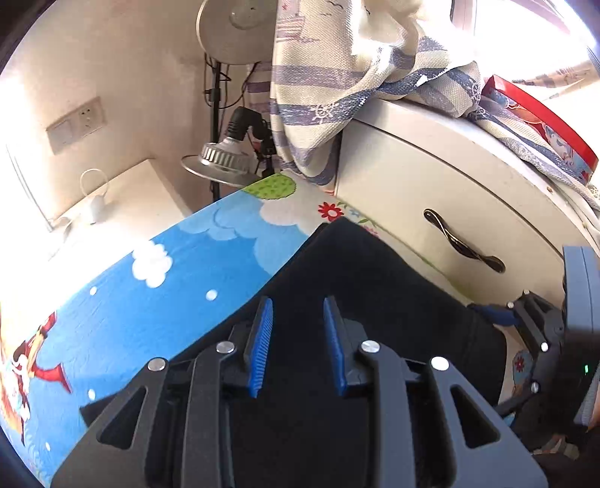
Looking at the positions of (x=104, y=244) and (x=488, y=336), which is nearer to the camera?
(x=488, y=336)

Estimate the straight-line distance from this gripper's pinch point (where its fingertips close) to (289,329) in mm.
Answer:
25

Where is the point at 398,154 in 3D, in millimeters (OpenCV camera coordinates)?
(119, -112, 245)

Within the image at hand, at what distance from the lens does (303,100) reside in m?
0.257

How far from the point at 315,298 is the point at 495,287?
9.72 inches

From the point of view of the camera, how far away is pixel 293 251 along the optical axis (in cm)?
28.8

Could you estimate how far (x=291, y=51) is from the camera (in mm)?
218

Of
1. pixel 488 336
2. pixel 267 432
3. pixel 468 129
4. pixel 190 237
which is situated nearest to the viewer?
pixel 267 432

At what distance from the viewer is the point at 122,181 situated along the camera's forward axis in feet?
1.490

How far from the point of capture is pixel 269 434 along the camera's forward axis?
107 millimetres

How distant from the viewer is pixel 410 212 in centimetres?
27.7

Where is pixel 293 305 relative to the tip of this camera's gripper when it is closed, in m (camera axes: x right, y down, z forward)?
(-0.004, 0.005, 0.022)

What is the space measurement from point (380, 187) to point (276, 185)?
0.561ft

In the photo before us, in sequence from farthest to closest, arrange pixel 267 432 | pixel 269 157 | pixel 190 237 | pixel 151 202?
pixel 269 157 > pixel 151 202 > pixel 190 237 > pixel 267 432

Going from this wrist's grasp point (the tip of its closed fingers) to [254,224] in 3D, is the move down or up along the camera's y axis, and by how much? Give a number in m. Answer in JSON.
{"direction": "up", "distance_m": 0.066}

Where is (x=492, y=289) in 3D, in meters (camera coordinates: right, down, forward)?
(0.251, 0.056, 0.218)

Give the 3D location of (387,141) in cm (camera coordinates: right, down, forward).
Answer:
(10.8, -12.8, 24.7)

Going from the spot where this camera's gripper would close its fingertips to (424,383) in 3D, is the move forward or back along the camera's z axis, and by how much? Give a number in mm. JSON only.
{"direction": "back", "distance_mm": 68}

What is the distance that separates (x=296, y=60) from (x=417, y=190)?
0.748 feet

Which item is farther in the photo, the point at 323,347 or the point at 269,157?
the point at 269,157

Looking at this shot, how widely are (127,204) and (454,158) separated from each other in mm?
571

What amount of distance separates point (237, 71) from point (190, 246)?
0.458m

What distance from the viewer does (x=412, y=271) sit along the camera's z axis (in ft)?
0.606

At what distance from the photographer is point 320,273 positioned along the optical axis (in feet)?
0.536

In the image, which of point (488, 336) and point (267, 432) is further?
point (488, 336)

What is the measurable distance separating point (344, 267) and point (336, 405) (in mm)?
99

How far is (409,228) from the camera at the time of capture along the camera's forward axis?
29.1 cm
